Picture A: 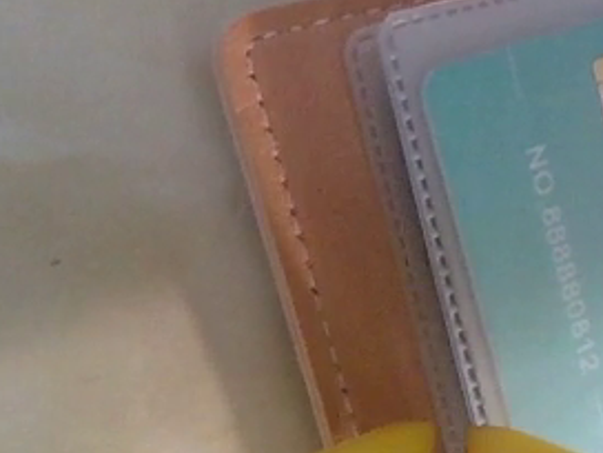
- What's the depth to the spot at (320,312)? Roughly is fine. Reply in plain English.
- The spot at (320,312) sits about 4 inches away.
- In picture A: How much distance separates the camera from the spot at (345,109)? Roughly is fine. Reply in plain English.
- It's about 4 inches away.
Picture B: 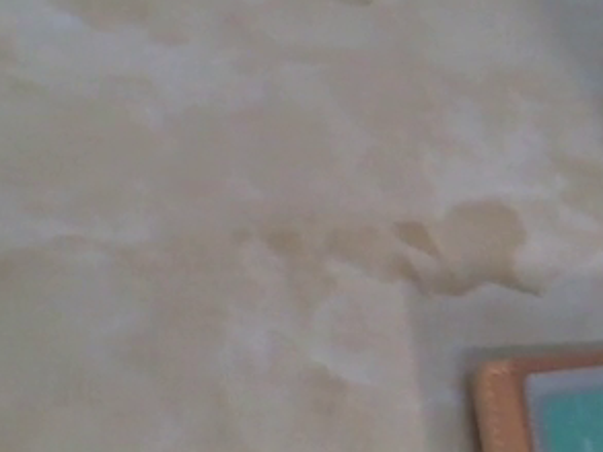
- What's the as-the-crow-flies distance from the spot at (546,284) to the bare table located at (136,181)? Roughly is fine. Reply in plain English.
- I get 5 inches.
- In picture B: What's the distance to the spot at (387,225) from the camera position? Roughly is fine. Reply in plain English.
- I'd estimate 8 inches.
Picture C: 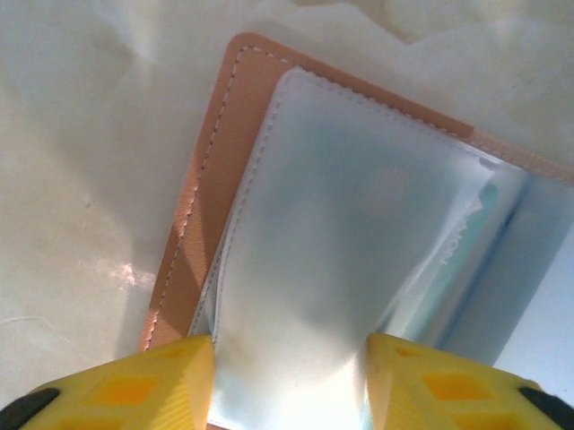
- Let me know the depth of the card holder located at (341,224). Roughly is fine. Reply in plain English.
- Around 3 inches.
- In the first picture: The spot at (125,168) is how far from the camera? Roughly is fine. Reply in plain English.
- It's about 4 inches away.
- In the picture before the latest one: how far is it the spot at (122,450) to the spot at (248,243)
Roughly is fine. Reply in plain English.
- About 2 inches, straight-line.
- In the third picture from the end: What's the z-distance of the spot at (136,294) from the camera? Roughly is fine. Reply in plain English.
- 4 inches or so.
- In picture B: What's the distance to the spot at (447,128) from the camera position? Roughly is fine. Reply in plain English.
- Approximately 9 inches.
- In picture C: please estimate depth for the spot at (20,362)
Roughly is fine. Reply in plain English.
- Looks like 4 inches.
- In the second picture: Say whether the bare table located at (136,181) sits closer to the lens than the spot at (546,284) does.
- Yes
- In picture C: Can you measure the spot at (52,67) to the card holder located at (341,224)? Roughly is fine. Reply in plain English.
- Roughly 3 inches.
